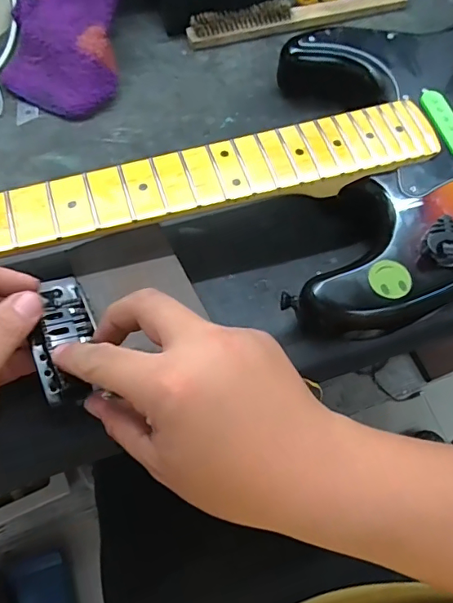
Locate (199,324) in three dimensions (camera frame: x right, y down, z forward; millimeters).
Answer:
(-14, 12, 246)

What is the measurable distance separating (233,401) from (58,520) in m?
0.833

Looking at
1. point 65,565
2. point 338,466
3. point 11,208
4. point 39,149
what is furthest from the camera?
point 65,565

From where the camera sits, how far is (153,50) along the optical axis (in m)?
0.475

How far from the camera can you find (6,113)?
42.9 cm

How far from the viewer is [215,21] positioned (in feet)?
1.544

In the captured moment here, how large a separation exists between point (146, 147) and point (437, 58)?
259 millimetres

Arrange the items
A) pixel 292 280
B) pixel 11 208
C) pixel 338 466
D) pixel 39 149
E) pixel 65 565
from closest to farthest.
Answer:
pixel 338 466 < pixel 11 208 < pixel 292 280 < pixel 39 149 < pixel 65 565

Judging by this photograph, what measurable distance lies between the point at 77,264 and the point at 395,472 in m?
0.239

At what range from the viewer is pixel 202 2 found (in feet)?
1.515

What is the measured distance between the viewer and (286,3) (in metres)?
0.477

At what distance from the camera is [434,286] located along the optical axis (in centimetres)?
31.7

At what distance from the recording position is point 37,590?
2.995ft

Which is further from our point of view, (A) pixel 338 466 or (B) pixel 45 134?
(B) pixel 45 134

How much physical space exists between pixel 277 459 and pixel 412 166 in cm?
24.3

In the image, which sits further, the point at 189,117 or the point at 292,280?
the point at 189,117

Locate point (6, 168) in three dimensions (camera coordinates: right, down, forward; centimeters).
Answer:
(-18.4, -11.1, 40.7)

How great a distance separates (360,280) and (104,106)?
0.929 ft

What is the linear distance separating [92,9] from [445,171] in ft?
1.085

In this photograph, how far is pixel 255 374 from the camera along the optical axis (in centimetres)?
23.5

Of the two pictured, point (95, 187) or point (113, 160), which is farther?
point (113, 160)

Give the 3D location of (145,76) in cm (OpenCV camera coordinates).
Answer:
(-7.6, -21.3, 45.9)

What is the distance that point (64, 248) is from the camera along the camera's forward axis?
31.7 centimetres
